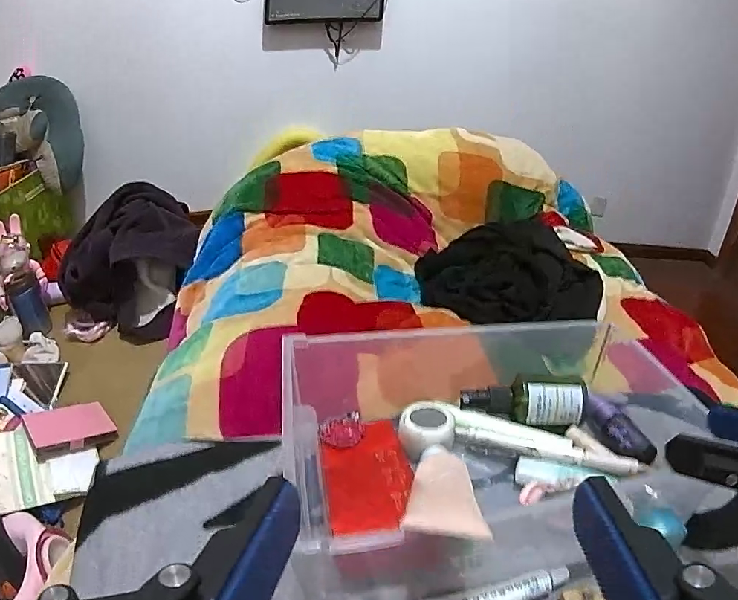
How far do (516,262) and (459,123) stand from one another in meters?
1.132

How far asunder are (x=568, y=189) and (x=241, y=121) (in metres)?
1.186

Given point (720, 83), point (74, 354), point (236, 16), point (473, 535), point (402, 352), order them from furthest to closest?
point (720, 83) → point (236, 16) → point (74, 354) → point (402, 352) → point (473, 535)

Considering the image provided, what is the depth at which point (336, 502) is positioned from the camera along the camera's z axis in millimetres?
237

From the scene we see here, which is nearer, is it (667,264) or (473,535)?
(473,535)

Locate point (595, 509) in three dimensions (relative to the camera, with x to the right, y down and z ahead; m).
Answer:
(0.051, 0.047, 0.087)

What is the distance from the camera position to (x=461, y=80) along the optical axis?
1583mm

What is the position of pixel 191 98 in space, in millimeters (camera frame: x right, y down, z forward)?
(-674, -757, 1495)

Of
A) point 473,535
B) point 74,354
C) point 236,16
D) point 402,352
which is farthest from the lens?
point 236,16

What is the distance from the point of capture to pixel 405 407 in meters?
0.331

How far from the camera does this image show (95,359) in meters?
0.793

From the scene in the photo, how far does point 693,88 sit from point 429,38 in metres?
1.266

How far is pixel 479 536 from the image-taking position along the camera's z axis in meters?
0.140

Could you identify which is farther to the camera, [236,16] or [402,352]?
[236,16]

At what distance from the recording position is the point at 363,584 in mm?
178

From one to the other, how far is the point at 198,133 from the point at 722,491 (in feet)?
5.878

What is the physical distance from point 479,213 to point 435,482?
769mm

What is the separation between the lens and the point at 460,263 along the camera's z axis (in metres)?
0.761

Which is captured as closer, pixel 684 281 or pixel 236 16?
pixel 236 16

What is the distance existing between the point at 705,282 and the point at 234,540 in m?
2.541

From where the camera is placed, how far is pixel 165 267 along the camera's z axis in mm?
863

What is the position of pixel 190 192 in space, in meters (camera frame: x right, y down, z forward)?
(-0.712, -0.436, 1.688)

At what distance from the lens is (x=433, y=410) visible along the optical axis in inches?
12.03
